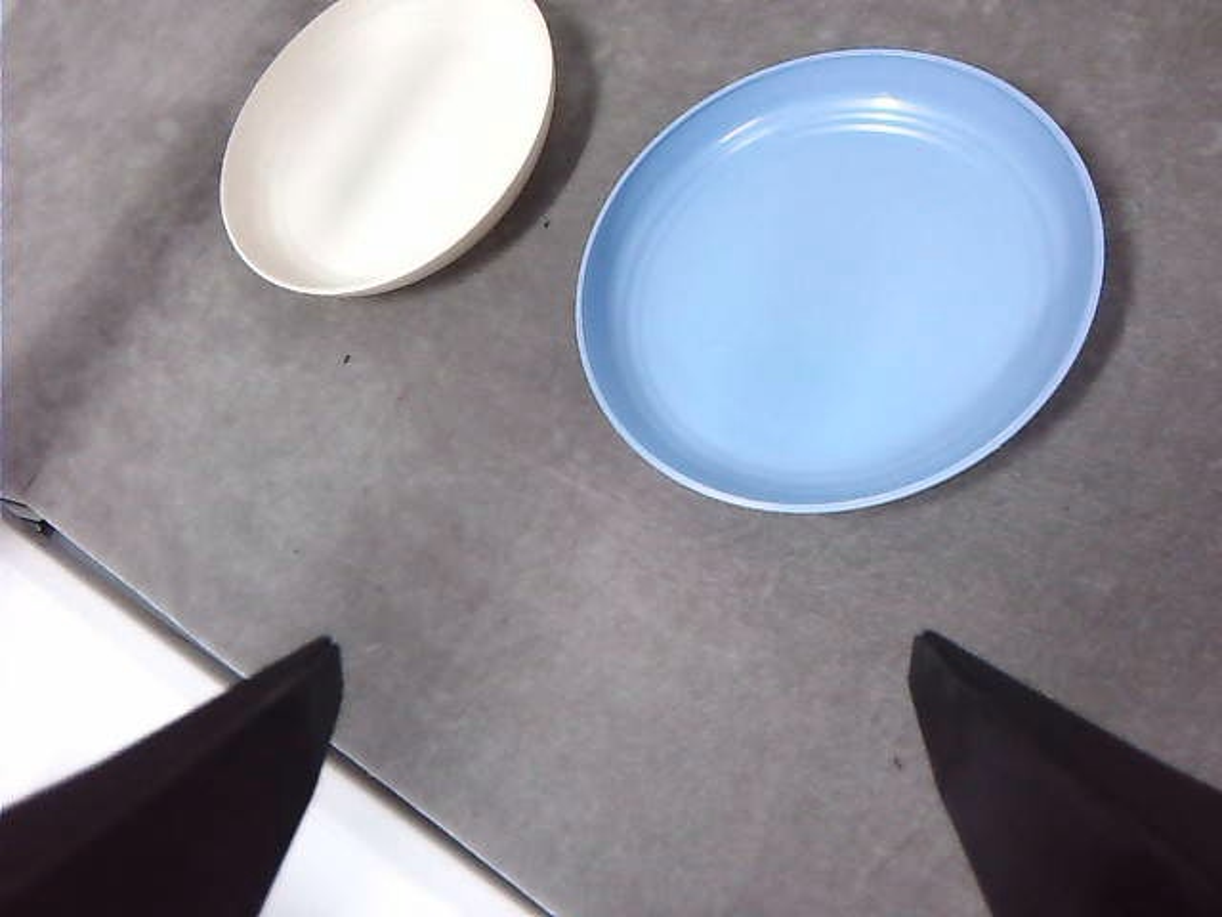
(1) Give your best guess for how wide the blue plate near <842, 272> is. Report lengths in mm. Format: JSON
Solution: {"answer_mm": 198}
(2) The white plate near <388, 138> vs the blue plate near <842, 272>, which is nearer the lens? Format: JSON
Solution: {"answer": "blue plate"}
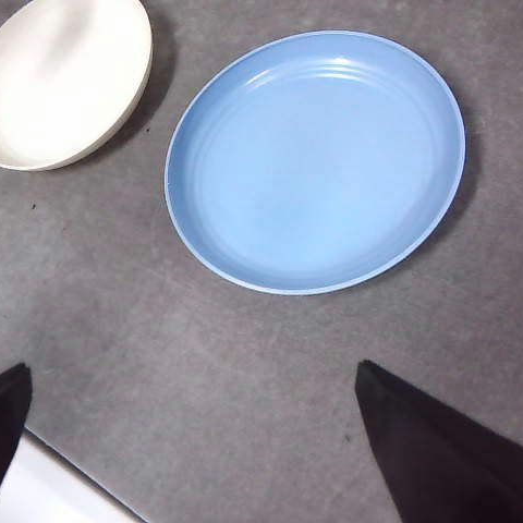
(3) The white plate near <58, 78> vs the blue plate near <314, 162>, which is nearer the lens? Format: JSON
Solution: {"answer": "blue plate"}
